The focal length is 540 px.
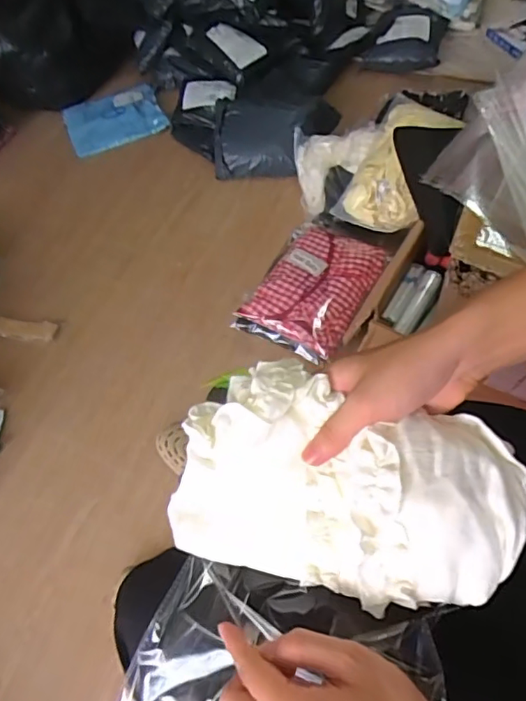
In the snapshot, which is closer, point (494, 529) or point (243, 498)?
point (494, 529)

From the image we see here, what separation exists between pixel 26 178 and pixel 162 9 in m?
0.60

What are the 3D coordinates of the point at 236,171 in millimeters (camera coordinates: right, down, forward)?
(-70, -464, 1396)

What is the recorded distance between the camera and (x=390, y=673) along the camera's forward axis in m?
0.32

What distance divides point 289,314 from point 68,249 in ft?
2.07

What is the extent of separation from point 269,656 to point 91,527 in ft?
2.53

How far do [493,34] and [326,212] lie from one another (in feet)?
2.80

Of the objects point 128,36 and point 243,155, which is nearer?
point 243,155

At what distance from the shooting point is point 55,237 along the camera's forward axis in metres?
1.37

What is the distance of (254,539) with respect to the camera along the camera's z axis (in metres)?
0.38

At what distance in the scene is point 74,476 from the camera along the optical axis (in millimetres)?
1057

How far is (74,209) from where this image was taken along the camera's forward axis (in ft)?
4.56

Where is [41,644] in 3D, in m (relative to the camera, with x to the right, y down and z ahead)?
(-0.381, 0.507, 0.926)

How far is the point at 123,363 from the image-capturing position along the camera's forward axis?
115.1 centimetres

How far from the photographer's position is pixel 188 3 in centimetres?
147.3

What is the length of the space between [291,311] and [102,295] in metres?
0.45

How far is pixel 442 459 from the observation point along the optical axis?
34.8 centimetres

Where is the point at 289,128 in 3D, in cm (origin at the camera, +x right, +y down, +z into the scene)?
(6.7, -57.2, 138.5)

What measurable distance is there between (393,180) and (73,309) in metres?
0.76

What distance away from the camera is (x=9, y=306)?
4.190ft

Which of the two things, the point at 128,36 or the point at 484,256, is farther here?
the point at 128,36

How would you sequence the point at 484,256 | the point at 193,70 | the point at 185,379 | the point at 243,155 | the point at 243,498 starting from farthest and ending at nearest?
1. the point at 193,70
2. the point at 243,155
3. the point at 185,379
4. the point at 484,256
5. the point at 243,498

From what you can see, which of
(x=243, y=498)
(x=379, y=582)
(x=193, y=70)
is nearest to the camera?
(x=379, y=582)
